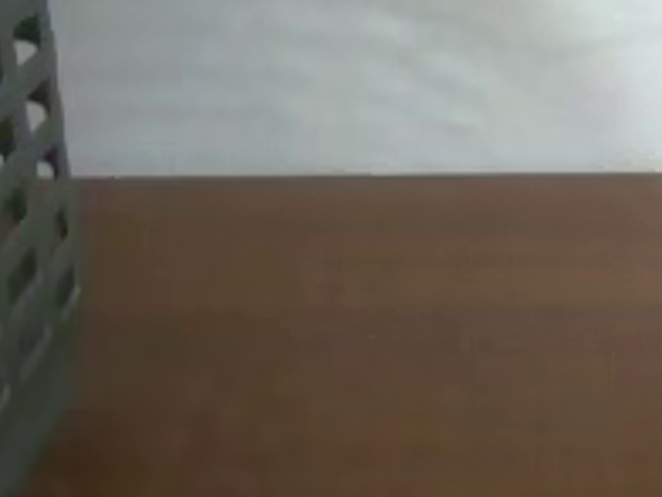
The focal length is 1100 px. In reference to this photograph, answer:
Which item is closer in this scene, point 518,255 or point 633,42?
point 518,255

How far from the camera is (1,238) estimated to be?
0.36 metres

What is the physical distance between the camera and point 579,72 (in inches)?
23.52

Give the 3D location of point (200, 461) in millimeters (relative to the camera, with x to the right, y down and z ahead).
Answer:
(-43, 74, 402)

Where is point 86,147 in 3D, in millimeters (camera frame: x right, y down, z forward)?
(-131, -56, 677)

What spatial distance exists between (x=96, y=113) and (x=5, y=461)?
0.31 metres

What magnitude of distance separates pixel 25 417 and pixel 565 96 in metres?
0.34

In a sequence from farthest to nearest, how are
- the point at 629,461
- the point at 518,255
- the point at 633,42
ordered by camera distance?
the point at 633,42 → the point at 518,255 → the point at 629,461

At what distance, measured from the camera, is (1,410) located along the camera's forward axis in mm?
380

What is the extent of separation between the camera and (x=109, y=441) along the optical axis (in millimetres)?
421

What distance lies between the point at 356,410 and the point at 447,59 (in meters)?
0.26

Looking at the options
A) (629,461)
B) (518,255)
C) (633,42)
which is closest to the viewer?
(629,461)

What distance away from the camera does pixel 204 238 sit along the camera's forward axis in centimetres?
57.2

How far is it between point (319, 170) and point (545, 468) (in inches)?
12.37

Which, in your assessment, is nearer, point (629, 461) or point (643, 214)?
point (629, 461)

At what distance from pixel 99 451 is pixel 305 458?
0.239ft

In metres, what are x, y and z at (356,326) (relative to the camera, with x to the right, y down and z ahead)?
(0.012, 0.033, 0.477)

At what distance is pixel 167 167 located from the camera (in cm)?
67.2

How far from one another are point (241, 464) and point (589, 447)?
0.399 feet

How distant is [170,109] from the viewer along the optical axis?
65.7 cm

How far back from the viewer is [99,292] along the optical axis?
528mm

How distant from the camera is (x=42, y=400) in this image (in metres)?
0.41
